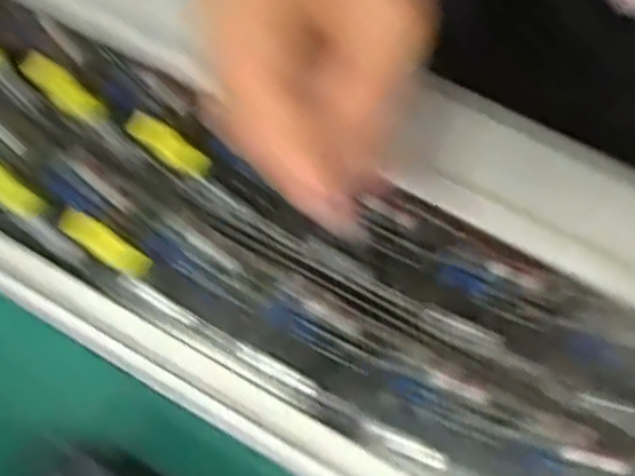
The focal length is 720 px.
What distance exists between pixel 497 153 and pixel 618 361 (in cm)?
9.0

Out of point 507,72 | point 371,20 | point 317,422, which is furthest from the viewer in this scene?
point 507,72

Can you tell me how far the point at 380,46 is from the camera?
0.226 meters

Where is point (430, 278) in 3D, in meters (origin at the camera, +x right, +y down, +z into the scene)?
(0.044, 0.016, 0.276)

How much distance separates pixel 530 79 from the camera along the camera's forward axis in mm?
431

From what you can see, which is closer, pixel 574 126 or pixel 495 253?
pixel 495 253

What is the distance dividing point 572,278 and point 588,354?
2.9cm

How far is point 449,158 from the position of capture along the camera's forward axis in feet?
0.914

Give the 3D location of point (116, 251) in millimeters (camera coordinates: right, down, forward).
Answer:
(-79, 5, 282)

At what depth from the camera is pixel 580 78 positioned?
42.9cm

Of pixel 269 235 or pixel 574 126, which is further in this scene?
pixel 574 126

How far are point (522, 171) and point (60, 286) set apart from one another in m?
0.186

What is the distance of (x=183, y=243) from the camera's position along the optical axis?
0.285 meters

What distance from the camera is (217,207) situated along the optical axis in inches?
11.25

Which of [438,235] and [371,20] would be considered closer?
[371,20]

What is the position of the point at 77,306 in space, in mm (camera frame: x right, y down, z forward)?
(-93, 26, 278)

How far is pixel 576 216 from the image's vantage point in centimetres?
27.8

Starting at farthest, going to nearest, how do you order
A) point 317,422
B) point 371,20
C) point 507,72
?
point 507,72, point 317,422, point 371,20

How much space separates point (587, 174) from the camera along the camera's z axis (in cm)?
28.0

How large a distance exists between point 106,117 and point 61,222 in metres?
0.046

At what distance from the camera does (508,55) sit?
42.3cm

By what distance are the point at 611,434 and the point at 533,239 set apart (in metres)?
0.076
